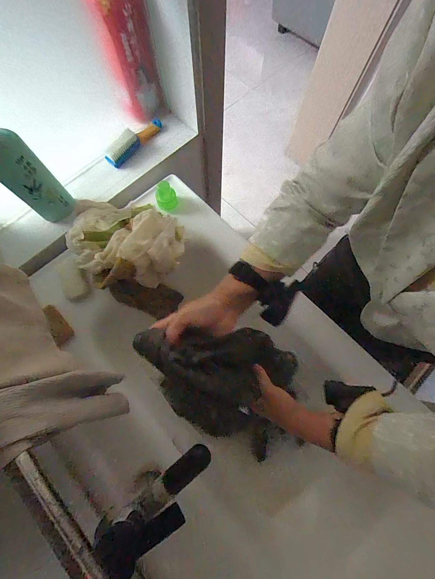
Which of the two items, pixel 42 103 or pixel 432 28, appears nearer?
pixel 432 28

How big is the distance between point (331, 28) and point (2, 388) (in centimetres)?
147.4

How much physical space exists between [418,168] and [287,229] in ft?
0.501

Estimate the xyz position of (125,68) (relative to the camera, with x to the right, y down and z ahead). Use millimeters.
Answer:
(-181, -433, 483)

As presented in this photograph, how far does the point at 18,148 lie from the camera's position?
1.248 ft

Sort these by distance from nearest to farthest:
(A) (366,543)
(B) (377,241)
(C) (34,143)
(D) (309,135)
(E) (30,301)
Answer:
(B) (377,241) < (E) (30,301) < (A) (366,543) < (C) (34,143) < (D) (309,135)

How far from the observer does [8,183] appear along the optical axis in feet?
1.357

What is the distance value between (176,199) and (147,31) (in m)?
0.316

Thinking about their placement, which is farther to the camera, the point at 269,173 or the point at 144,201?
the point at 269,173

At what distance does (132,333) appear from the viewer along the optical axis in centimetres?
52.7

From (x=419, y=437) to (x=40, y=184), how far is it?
26.36 inches

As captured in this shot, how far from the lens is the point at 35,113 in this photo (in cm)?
53.0

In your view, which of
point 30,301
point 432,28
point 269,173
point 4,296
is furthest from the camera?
point 269,173

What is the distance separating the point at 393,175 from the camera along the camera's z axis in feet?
0.656

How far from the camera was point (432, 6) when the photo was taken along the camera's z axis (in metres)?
0.141

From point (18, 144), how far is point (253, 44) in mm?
2152

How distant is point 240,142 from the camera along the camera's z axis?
154.0 cm

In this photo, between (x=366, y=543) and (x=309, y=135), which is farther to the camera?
(x=309, y=135)

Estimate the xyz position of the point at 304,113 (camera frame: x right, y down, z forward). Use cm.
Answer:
(43.3, -87.5, 122.2)

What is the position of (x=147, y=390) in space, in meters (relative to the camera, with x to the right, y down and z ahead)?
(-0.143, 0.205, 0.500)

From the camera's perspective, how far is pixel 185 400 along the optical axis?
52.1cm

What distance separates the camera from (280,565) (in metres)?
0.396

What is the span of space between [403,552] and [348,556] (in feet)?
0.266
